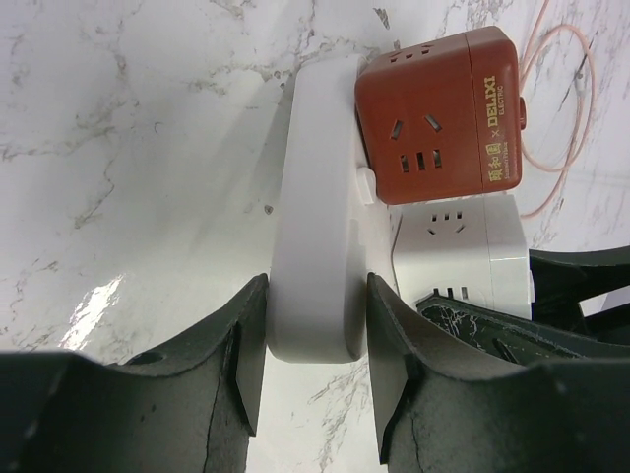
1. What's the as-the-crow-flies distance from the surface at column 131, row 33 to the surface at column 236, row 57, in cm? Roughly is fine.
around 4 cm
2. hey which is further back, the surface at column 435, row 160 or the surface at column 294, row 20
the surface at column 294, row 20
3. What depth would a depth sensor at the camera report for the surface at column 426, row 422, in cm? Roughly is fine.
around 7 cm
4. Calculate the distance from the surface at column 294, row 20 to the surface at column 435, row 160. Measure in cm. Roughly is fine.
around 10 cm
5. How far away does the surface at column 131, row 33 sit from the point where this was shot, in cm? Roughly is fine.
around 14 cm
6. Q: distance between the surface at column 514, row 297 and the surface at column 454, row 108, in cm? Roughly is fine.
around 9 cm
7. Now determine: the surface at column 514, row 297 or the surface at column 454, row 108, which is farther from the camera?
the surface at column 514, row 297
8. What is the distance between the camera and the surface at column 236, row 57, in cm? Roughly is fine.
around 17 cm
